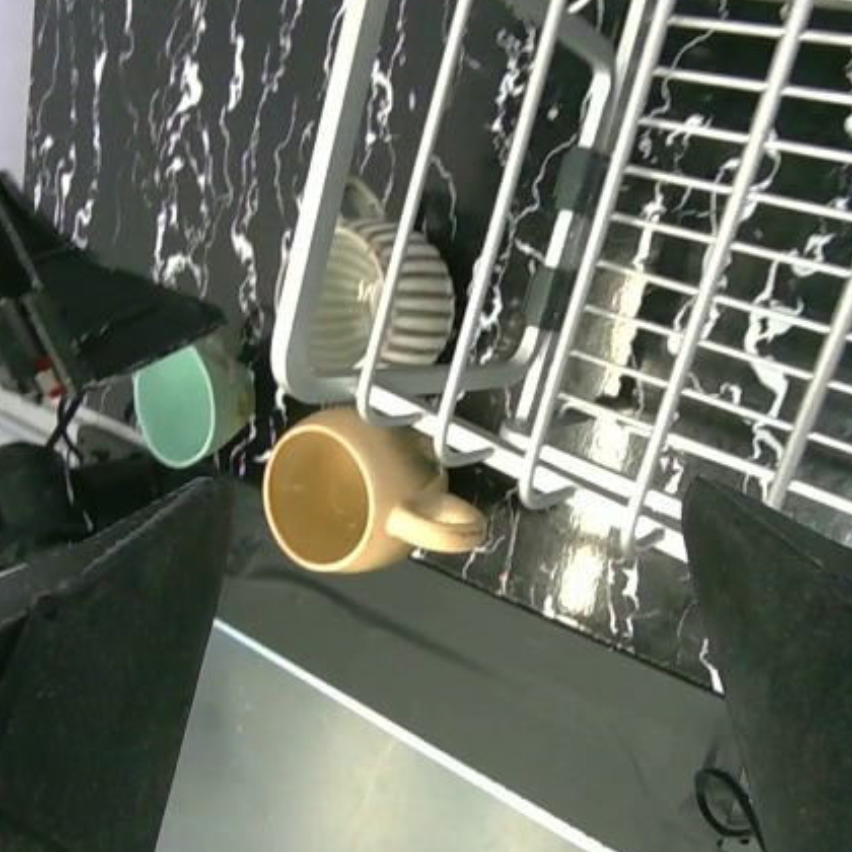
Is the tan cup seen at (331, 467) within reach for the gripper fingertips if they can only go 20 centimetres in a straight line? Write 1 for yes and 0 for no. 0
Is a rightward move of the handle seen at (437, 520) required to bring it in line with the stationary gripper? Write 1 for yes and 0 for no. 1
